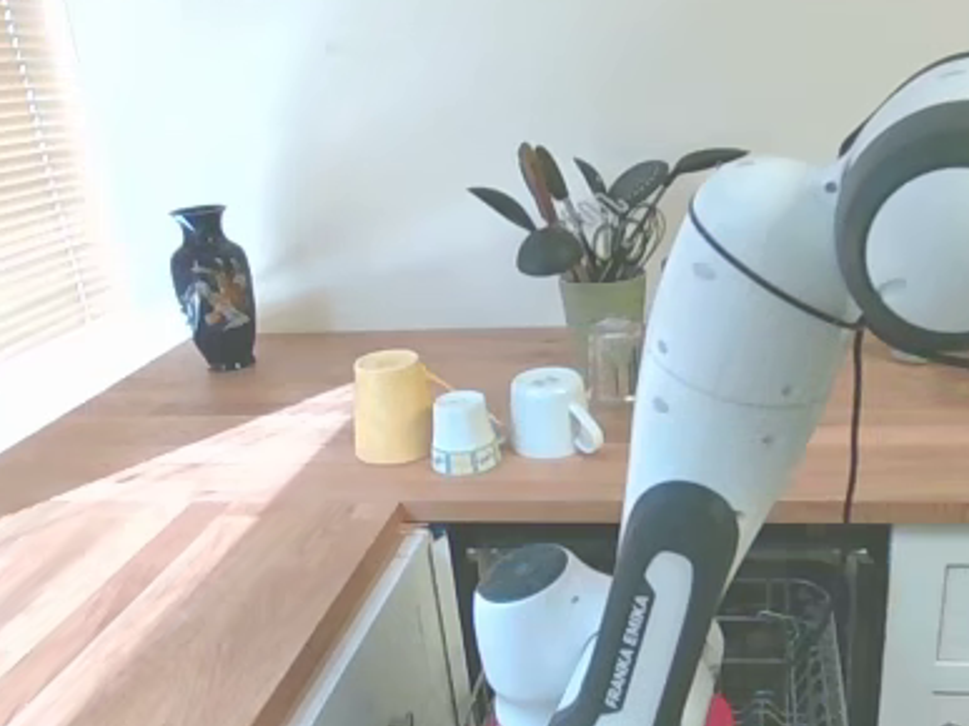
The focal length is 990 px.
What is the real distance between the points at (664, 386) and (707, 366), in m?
0.040
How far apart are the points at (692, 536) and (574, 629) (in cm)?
16.4
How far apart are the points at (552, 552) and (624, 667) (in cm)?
10.9
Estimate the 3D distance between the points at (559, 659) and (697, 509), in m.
0.192
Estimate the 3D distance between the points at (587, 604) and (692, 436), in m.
0.179
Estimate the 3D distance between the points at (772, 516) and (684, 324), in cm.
12.4
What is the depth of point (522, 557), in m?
0.722
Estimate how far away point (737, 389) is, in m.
0.571
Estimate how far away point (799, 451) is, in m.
0.588
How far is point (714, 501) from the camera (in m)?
0.568
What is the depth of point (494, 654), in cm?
70.6
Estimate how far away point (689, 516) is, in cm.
57.5
